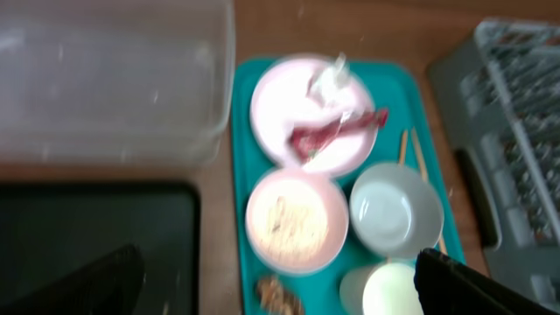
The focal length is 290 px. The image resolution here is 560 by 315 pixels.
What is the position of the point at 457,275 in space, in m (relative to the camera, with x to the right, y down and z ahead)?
(0.046, 0.031, 0.074)

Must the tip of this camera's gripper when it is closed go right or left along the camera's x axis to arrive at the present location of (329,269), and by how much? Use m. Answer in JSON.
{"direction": "right", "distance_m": 0.062}

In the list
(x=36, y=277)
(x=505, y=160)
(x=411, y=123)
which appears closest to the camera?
(x=36, y=277)

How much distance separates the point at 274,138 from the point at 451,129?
29.8cm

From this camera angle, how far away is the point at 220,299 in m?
0.326

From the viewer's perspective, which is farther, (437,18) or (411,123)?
(437,18)

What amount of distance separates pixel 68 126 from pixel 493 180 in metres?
0.572

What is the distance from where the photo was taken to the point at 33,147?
0.333 m

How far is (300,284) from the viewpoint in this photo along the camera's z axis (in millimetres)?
347

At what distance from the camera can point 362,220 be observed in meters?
0.383

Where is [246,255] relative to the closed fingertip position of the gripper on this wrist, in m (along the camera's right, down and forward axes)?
(-0.040, 0.081, 0.243)

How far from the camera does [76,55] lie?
376 mm

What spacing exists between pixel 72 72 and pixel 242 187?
10.65 inches

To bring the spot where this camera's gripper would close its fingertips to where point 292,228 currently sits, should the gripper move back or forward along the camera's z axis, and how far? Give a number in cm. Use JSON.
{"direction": "forward", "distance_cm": 25.1}

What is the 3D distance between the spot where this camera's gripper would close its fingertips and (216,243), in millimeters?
270

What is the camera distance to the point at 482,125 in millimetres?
413

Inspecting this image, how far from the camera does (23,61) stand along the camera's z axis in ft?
1.178

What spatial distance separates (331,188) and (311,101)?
146mm

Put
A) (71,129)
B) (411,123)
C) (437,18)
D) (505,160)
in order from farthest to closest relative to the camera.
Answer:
(437,18)
(411,123)
(505,160)
(71,129)

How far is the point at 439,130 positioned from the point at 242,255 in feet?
1.230

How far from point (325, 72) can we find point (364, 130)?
0.101 m

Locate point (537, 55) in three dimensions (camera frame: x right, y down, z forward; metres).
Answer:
(0.441, -0.177, 0.484)

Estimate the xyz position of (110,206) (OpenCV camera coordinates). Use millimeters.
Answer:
(-199, 56, 329)

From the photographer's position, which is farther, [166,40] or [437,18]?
[437,18]

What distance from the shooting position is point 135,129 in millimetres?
363

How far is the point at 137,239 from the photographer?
12.79 inches
